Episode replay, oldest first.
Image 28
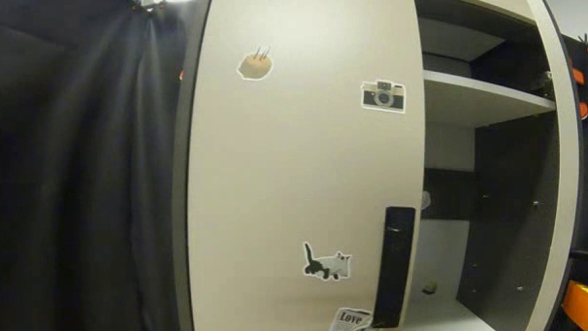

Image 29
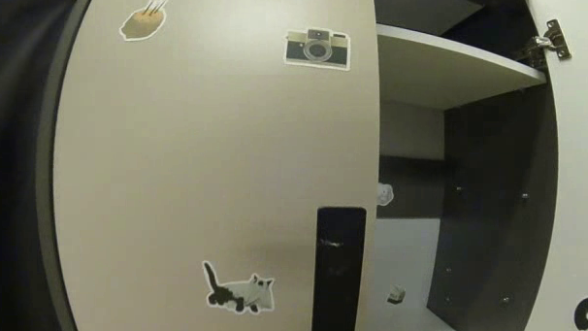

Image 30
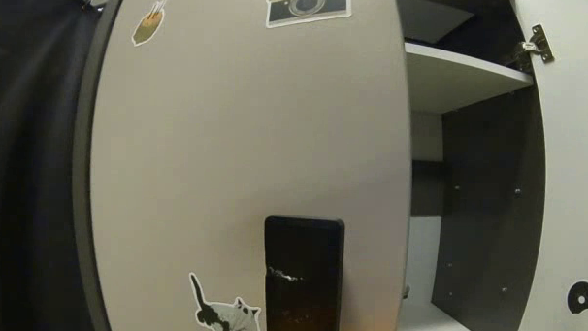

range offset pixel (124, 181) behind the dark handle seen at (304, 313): 2.2in
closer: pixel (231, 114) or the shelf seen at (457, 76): pixel (231, 114)
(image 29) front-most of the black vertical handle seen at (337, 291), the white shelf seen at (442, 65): the black vertical handle
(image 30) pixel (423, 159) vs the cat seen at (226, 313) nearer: the cat seen at (226, 313)
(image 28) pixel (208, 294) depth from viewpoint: 12.1in
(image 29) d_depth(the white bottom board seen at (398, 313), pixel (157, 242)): 11.6in
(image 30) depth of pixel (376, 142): 5.5in
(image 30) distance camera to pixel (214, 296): 5.8in
